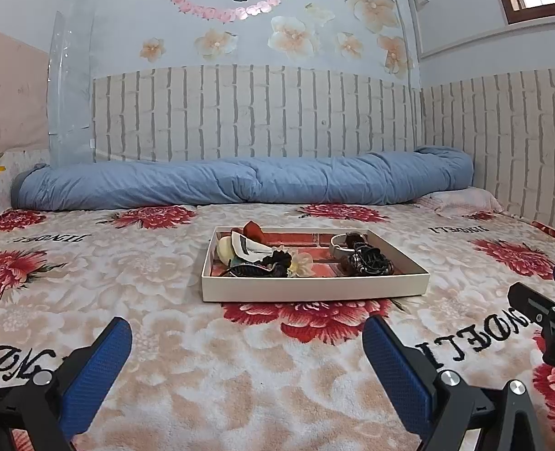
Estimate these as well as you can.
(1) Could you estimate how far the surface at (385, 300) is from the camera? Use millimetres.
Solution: 374
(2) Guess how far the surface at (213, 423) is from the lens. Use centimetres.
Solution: 16.6
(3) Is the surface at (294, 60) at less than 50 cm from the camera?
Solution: No.
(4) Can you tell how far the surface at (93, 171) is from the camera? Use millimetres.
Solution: 876
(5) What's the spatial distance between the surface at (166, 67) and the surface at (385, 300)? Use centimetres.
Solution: 137.3
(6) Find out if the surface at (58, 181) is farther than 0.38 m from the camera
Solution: Yes.
